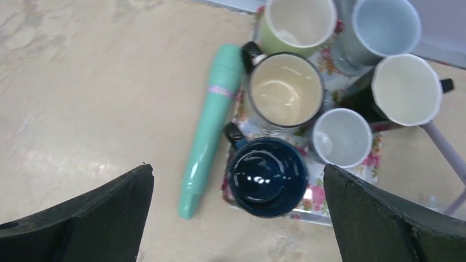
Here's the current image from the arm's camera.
- In the image, should the cream mug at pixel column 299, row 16 move up or down to reach the floral tray at pixel column 311, row 210?
= down
- The floral tray at pixel column 311, row 210 left of the hand?
= no
- Would moving the gripper ahead by 37 cm leave its fingertips short of the cream mug?
= no
- Left or right: which lateral move takes the gripper toward the cream mug?
= right
